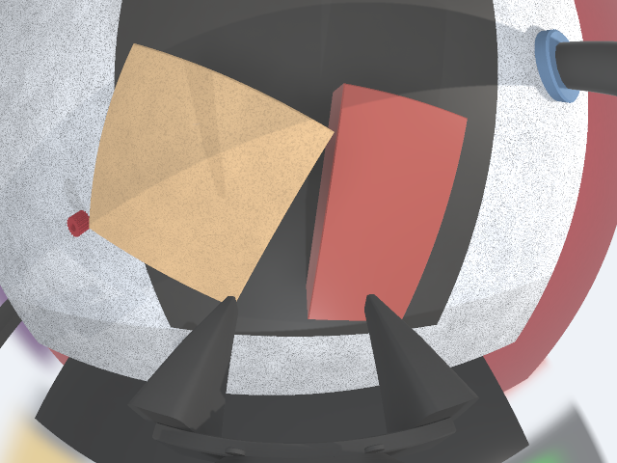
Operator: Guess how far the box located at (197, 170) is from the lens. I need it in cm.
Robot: 10.3
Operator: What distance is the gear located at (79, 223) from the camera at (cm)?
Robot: 17.5
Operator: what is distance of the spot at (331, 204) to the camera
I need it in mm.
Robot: 148
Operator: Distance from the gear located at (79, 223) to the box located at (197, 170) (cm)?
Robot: 20.5
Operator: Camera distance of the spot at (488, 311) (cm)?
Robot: 27.8
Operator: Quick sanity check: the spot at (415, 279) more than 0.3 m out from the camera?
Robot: No
